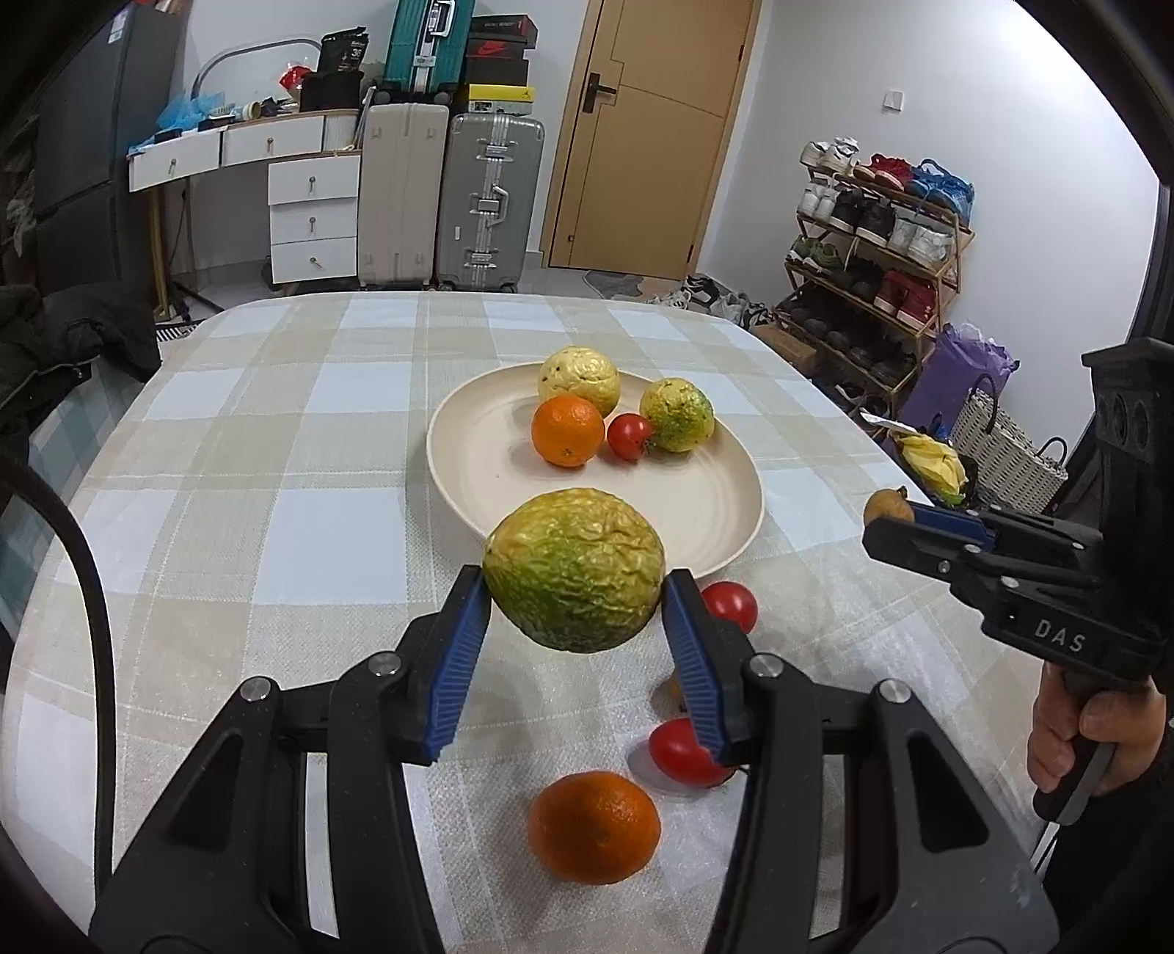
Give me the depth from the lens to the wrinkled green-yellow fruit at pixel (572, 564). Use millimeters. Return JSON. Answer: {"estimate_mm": 102}
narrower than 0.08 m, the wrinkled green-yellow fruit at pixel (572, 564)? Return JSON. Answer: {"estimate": true}
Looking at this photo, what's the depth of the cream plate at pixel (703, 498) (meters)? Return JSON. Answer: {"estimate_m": 0.272}
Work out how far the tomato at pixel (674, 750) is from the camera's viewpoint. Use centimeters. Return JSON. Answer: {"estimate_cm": 13.2}
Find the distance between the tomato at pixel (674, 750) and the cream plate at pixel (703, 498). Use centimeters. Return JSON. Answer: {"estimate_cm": 16.7}
